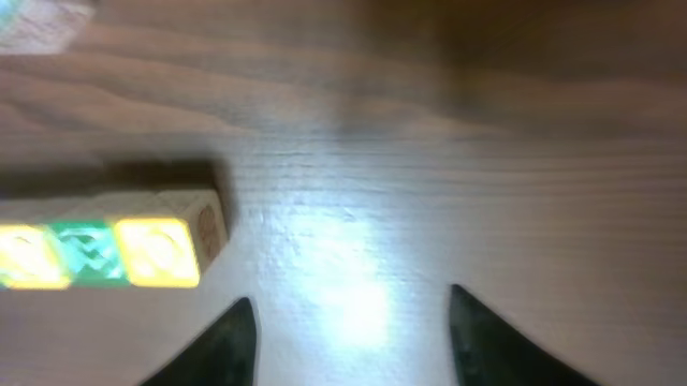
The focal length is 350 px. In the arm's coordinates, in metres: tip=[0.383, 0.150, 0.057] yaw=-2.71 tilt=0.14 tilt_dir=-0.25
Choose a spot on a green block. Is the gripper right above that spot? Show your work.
Green block: at (84, 237)
Where the gripper would land: (356, 219)
Gap right in the picture ≈ -0.108 m
Gap up in the picture ≈ 0.000 m
Picture right, in the arm's axes = (cos(yaw), sin(yaw)) = (cos(-2.71), sin(-2.71)) = (-0.908, -0.418)
Picture up, in the arm's axes = (-sin(yaw), cos(yaw)) = (0.418, -0.908)
Move = gap right × picture right + gap up × picture up = -0.108 × (-0.908, -0.418) + 0.000 × (0.418, -0.908) = (0.098, 0.045) m
New position = tip + move = (0.383, 0.150) + (0.098, 0.045) = (0.481, 0.195) m
Length of the move = √(0.098² + 0.045²) = 0.108 m
Lined up (within 0.02 m)? 0.108 ≥ 0.02, so no
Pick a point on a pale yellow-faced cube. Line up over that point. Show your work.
Pale yellow-faced cube: at (154, 239)
Where the gripper would land: (356, 219)
Gap right in the picture ≈ -0.077 m
Gap up in the picture ≈ 0.002 m
Picture right, in the arm's axes = (cos(yaw), sin(yaw)) = (cos(-2.71), sin(-2.71)) = (-0.908, -0.418)
Picture up, in the arm's axes = (-sin(yaw), cos(yaw)) = (0.418, -0.908)
Move = gap right × picture right + gap up × picture up = -0.077 × (-0.908, -0.418) + 0.002 × (0.418, -0.908) = (0.071, 0.030) m
New position = tip + move = (0.383, 0.150) + (0.071, 0.030) = (0.454, 0.180) m
Length of the move = √(0.071² + 0.030²) = 0.077 m
Lined up to begin with (within 0.02 m)? 0.077 ≥ 0.02, so no
